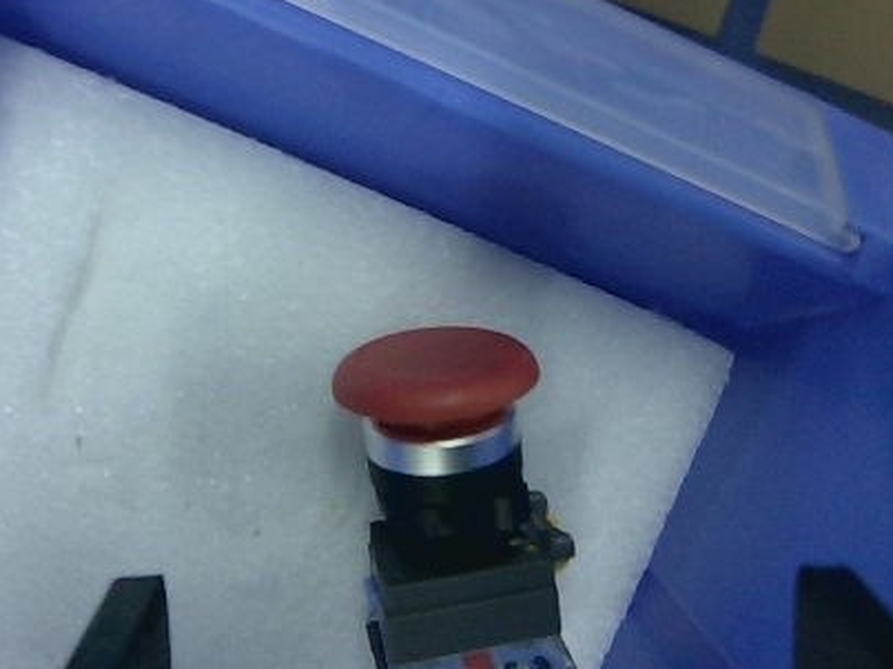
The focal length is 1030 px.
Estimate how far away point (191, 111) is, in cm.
20.2
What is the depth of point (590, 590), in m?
0.214
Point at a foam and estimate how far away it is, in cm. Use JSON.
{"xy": [109, 302], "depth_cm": 19.9}
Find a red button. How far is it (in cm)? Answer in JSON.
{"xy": [439, 382], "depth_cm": 17.9}
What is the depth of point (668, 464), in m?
0.217
